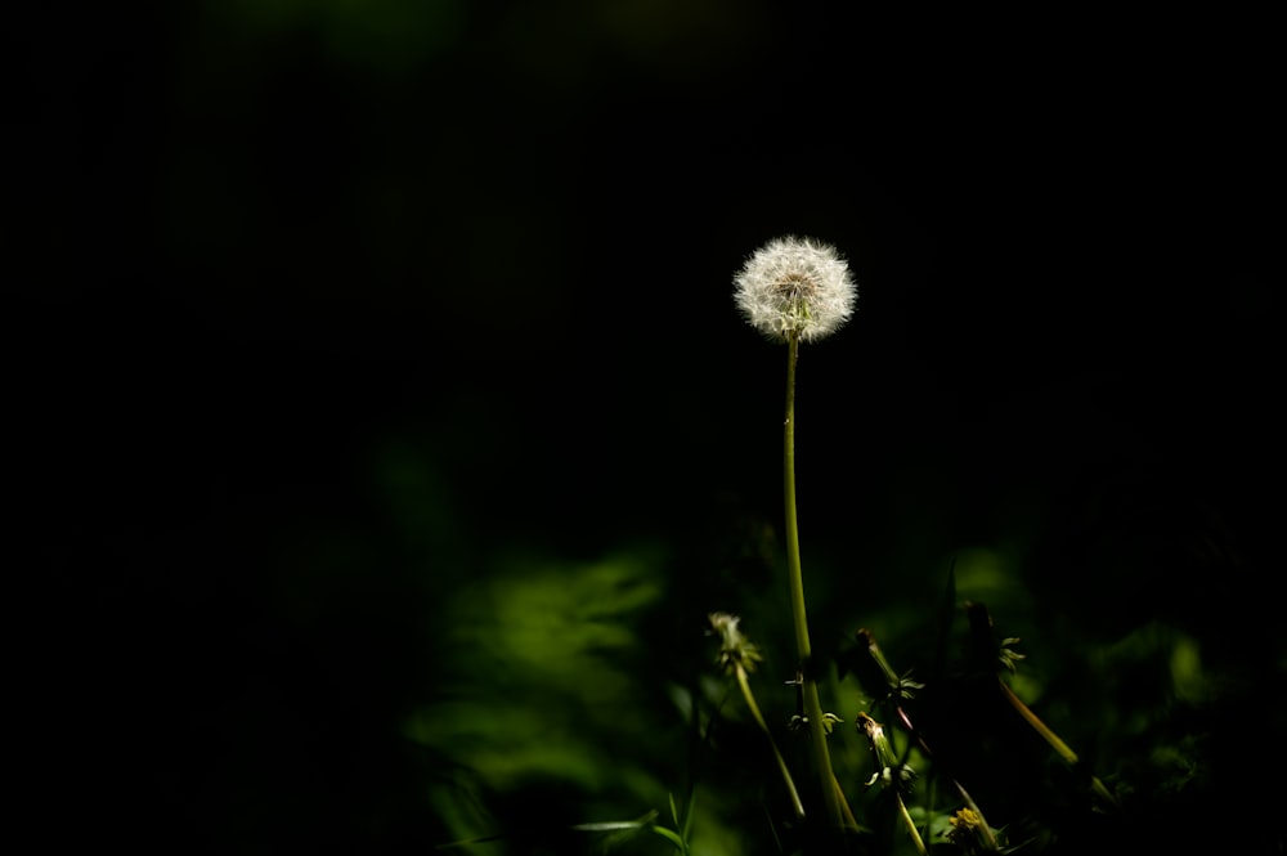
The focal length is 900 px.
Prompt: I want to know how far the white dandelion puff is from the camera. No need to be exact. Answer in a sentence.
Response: In this image, the depth of the white dandelion puff is roughly 34 centimetres.

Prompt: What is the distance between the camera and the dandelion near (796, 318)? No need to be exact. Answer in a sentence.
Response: Measured from the camera, the dandelion near (796, 318) is 32 centimetres away.

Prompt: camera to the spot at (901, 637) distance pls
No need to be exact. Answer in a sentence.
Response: The depth at the spot at (901, 637) is 38 centimetres.

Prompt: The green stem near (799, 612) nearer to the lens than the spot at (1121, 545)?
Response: Yes.

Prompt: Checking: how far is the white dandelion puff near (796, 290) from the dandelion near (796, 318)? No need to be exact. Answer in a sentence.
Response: As the crow flies, the white dandelion puff near (796, 290) to the dandelion near (796, 318) is 2 centimetres.

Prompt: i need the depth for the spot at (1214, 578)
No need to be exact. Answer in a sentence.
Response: The spot at (1214, 578) has a depth from the camera of 34 centimetres.

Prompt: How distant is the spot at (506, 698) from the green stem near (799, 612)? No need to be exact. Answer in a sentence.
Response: distance from the green stem near (799, 612) to the spot at (506, 698) is roughly 16 centimetres

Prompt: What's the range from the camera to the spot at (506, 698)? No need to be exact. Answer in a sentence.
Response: The picture puts the spot at (506, 698) at a depth of 38 centimetres.

